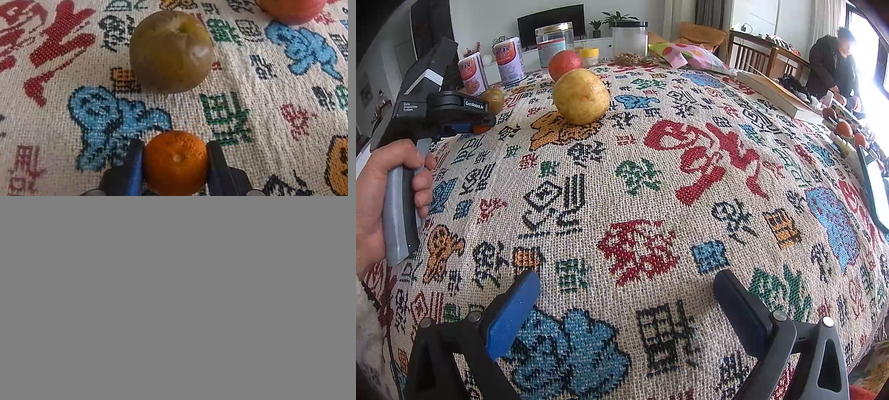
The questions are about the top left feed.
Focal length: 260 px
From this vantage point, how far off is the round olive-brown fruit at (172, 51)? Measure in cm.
The depth of the round olive-brown fruit at (172, 51) is 12.9 cm.

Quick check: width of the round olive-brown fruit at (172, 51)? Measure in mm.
The real-world width of the round olive-brown fruit at (172, 51) is close to 46 mm.

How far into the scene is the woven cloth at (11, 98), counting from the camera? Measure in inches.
Measured from the camera, the woven cloth at (11, 98) is 5.6 in away.

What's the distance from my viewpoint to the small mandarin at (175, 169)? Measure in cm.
The range from the camera to the small mandarin at (175, 169) is 10.1 cm.

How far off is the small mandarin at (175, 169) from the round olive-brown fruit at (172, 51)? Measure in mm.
The segment joining the round olive-brown fruit at (172, 51) and the small mandarin at (175, 169) has a length of 58 mm.

